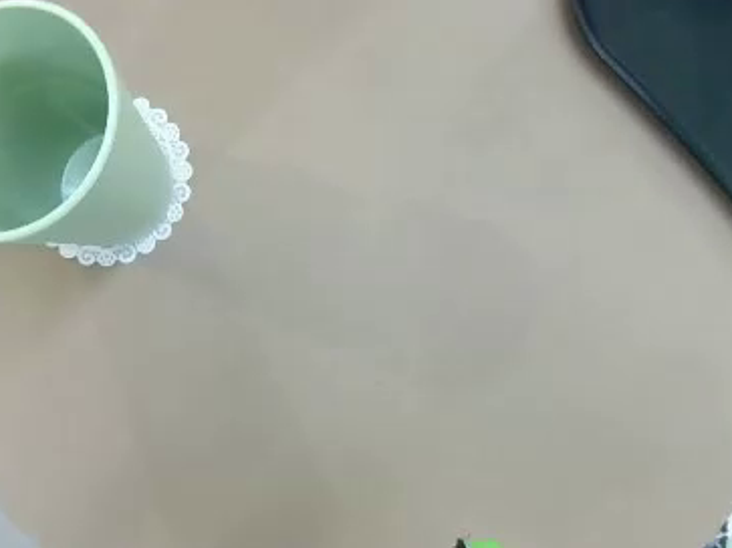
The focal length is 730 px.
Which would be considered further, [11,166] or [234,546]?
[234,546]

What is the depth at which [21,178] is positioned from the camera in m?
0.323

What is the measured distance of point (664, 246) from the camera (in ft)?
1.339

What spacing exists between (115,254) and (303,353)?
0.373 ft

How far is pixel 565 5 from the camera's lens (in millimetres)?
410

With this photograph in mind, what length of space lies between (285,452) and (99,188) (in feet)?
0.655

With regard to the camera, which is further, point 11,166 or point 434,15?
point 434,15

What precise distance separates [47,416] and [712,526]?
0.403m

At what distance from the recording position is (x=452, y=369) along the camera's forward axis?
393 millimetres

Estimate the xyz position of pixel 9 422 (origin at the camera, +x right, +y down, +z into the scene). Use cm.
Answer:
(-19.8, 8.2, 36.8)

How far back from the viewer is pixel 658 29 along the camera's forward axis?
41.1 centimetres

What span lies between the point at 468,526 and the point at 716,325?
19.1 centimetres

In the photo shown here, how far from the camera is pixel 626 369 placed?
402mm

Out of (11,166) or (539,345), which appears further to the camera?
(539,345)

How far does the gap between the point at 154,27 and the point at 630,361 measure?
32.9cm

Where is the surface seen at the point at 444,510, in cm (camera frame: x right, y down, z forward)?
(4.6, 12.9, 38.9)

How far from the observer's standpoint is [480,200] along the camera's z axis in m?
0.398

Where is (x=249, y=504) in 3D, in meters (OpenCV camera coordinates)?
(-0.062, 0.125, 0.379)

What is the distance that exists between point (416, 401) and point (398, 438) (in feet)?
0.072

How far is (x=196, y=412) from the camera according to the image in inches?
14.89

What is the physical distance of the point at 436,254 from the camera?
1.294ft
